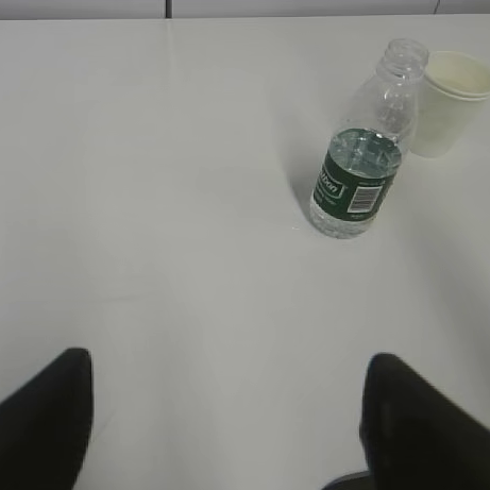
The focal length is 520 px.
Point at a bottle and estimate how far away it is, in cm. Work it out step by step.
Position in the image: (371, 140)
Edges: (325, 234), (418, 44)
Size in pixels = sqrt((418 - 325)^2 + (234 - 44)^2) = 212 px
Physical size ≈ 17.2 cm
Depth = focal length * physical size / size in pixels = 520 * 17.2 / 212 = 42.2 cm
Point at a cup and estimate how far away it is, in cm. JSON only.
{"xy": [456, 85], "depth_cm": 51.7}
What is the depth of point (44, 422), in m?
0.090
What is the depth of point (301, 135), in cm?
56.2
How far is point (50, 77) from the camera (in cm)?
59.1
